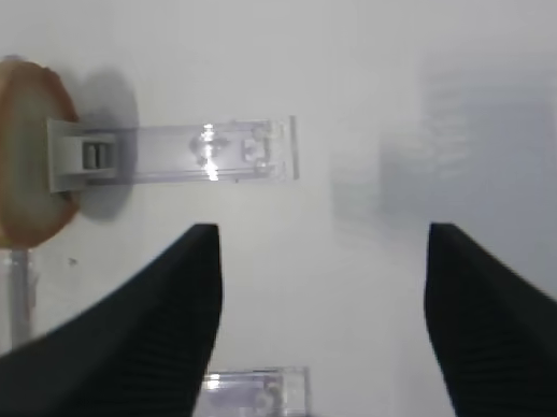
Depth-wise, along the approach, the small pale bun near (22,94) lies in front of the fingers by 13.4 cm.
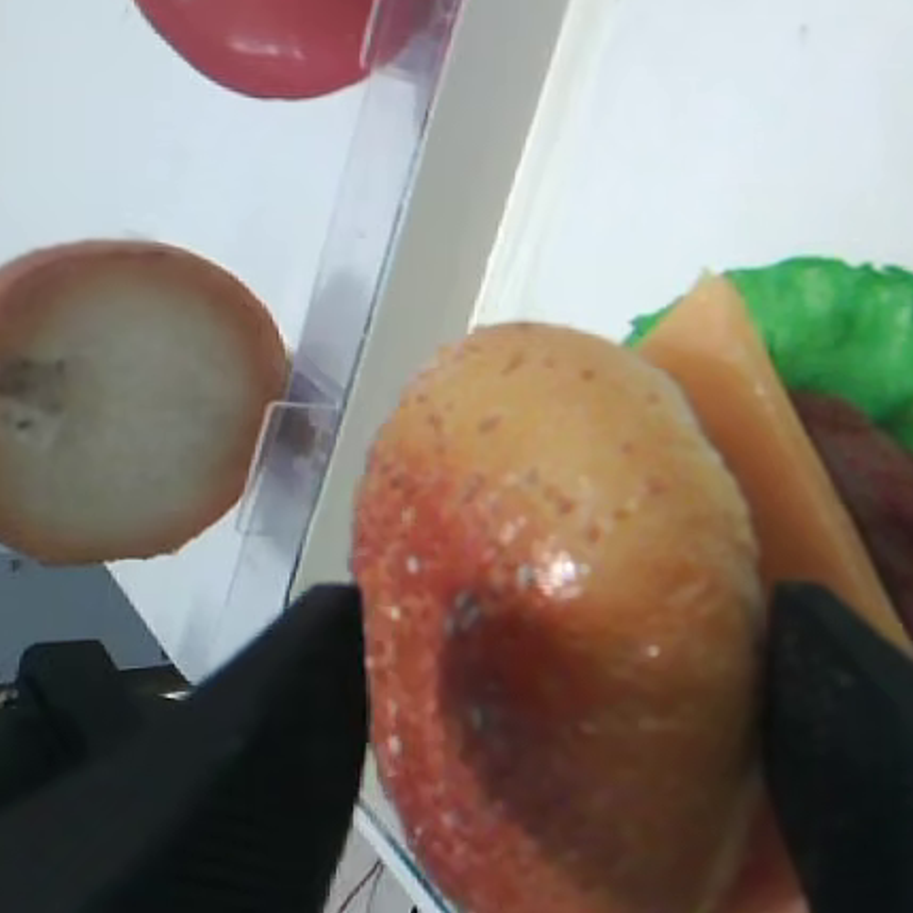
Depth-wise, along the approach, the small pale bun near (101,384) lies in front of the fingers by 16.7 cm.
